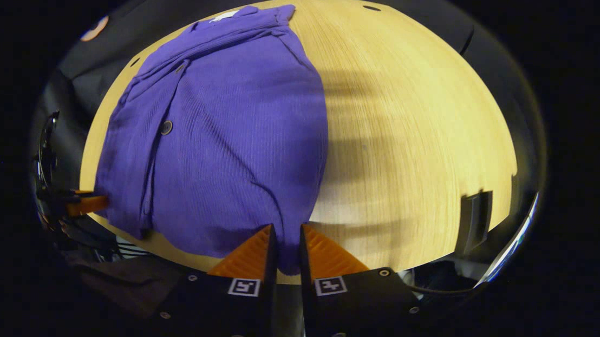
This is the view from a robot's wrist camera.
Prompt: What depth does the camera see the spot at pixel [339, 173] at?
Response: 13.9 cm

Prompt: Please tell me the depth of the spot at pixel [197, 176] as seen from the camera.
Response: 13.5 cm

Prompt: Tell me if the spot at pixel [366, 61] is nearer to the camera than 30 cm.
Response: Yes

Prompt: Estimate depth: the spot at pixel [149, 145].
Response: 14.2 cm

Prompt: depth from camera for the spot at pixel [240, 40]
Response: 17.8 cm

Prompt: How much distance lies between the spot at pixel [186, 235] and the spot at pixel [228, 65], point to point?
Response: 22.8 cm

Prompt: checking depth order, the spot at pixel [228, 65] or the spot at pixel [186, 235] nearer the camera?
Response: The spot at pixel [186, 235]

